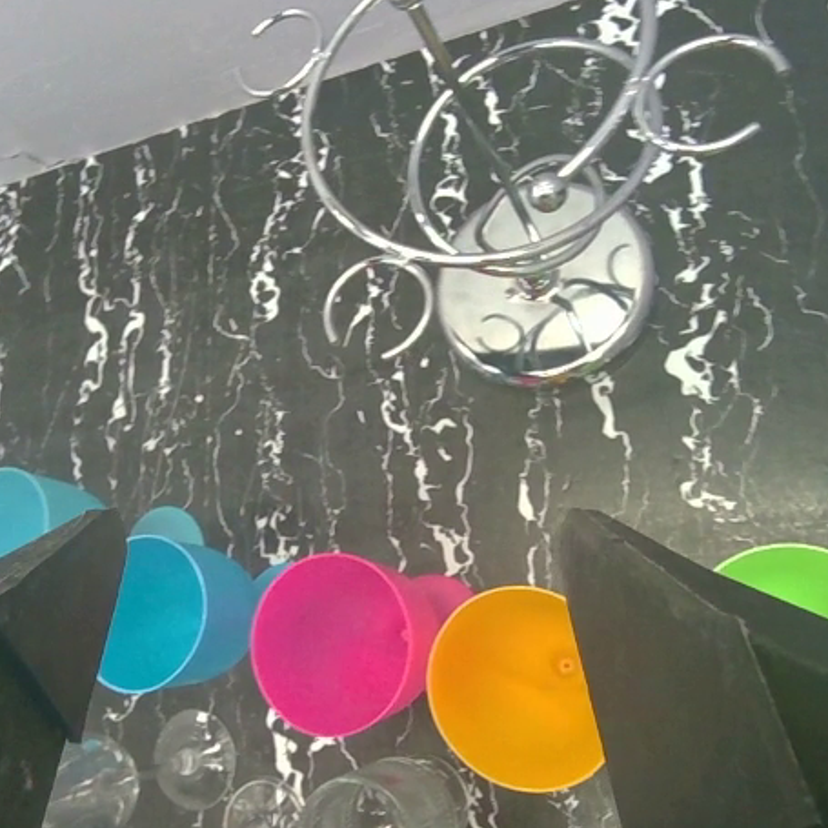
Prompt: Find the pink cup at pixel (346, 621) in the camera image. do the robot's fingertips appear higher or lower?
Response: higher

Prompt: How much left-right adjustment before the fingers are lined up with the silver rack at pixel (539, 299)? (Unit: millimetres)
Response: 135 millimetres to the right

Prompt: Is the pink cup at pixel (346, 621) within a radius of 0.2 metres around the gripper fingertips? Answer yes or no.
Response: no

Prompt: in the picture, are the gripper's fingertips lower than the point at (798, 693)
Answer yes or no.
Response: no

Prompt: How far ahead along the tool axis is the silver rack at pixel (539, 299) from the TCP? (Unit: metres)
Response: 0.310 metres

